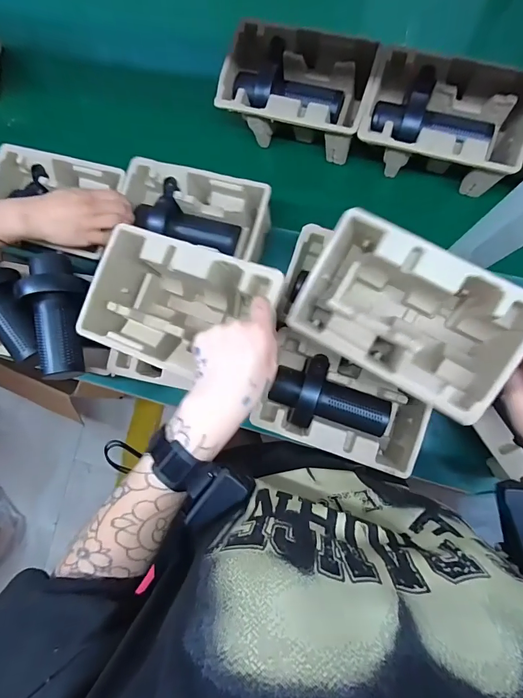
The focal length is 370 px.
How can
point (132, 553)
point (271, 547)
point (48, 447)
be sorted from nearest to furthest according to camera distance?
point (271, 547), point (132, 553), point (48, 447)

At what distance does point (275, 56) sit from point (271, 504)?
2.058ft

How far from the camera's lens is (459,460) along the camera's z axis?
58.4cm

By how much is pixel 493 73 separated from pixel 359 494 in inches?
22.67

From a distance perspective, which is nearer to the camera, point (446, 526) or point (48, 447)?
point (446, 526)

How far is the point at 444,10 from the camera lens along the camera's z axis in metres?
0.704

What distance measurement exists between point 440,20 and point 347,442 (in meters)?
0.826

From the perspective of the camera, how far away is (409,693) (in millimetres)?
164

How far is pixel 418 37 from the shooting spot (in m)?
0.755

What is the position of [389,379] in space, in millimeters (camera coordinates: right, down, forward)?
(138, 33, 399)

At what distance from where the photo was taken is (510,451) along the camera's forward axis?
0.467 m

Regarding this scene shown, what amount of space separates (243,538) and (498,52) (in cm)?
97.6

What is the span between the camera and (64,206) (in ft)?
1.687

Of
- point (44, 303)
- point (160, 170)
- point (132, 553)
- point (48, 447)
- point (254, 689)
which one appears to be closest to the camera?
point (254, 689)

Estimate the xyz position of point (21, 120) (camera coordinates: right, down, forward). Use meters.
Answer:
(-0.489, -0.464, 0.753)

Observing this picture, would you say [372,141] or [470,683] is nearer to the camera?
[470,683]

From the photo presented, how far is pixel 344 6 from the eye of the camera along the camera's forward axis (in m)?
0.756

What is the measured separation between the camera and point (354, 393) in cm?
52.9

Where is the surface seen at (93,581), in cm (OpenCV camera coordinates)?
(-13.6, 18.8, 29.9)

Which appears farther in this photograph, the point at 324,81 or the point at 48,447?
the point at 48,447

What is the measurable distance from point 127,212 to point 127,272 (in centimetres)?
12.5

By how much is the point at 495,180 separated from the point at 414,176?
12.1cm

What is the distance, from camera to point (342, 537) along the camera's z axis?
0.879 feet
